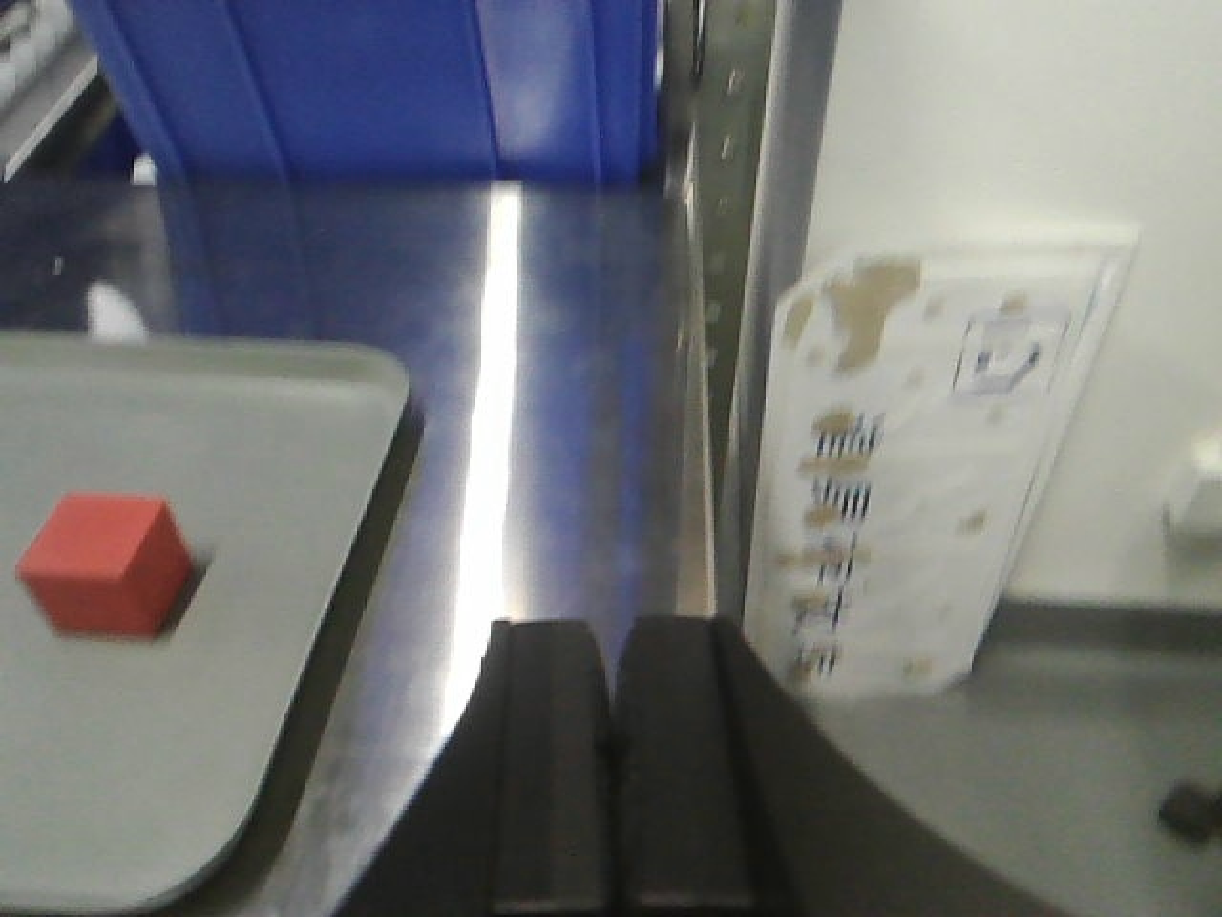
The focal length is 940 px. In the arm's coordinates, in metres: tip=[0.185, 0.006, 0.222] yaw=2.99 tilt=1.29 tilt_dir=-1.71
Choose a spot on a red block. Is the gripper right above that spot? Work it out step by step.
Red block: pixel (104, 568)
Going straight down, the gripper lands at: (612, 659)
Offset right in the picture ≈ -0.156 m
Offset up in the picture ≈ 0.128 m
Picture right, in the arm's axes = (cos(yaw), sin(yaw)) = (cos(2.99), sin(2.99)) = (-0.989, 0.151)
Picture up, in the arm's axes = (-sin(yaw), cos(yaw)) = (-0.151, -0.989)
Move = offset right × picture right + offset up × picture up = -0.156 × (-0.989, 0.151) + 0.128 × (-0.151, -0.989) = (0.135, -0.150) m
Goal = tip + move = (0.185, 0.006) + (0.135, -0.150) = (0.320, -0.144) m
Length of the move = √(0.135² + (-0.150)²) = 0.202 m
Lined up (within 0.02 m)? 0.202 ≥ 0.02, so no
